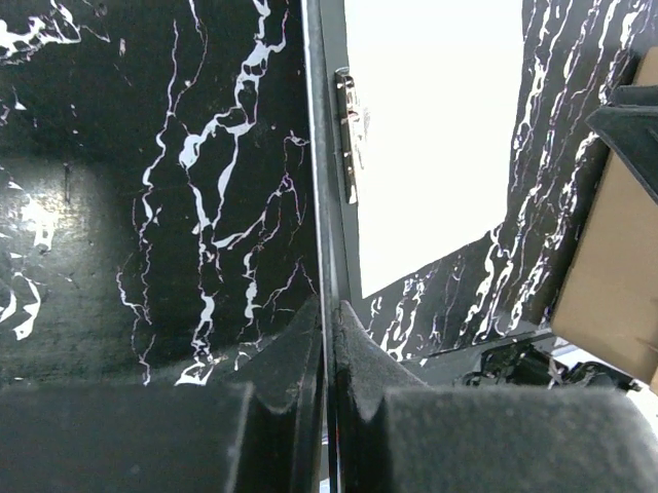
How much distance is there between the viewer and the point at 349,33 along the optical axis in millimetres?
292

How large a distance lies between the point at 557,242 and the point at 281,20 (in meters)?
0.50

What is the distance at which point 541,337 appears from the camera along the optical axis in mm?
662

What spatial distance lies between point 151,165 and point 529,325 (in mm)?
571

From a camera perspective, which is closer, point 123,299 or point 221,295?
point 123,299

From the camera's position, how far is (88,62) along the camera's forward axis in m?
0.22

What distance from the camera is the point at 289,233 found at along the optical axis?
327 mm

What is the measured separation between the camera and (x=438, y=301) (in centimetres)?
47.6

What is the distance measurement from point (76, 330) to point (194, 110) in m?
0.15

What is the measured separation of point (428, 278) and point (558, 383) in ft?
0.92

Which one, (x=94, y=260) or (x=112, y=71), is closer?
(x=112, y=71)

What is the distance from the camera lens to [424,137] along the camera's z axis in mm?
371

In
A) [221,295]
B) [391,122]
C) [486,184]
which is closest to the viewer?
[221,295]

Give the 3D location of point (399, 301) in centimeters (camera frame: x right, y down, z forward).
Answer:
(6.9, 5.4, 43.3)

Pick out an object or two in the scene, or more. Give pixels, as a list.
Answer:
- thin cover (326, 205)

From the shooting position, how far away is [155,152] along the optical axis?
25.4 centimetres

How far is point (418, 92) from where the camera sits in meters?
0.35

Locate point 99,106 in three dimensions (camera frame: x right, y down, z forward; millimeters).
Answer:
(-118, -72, 230)
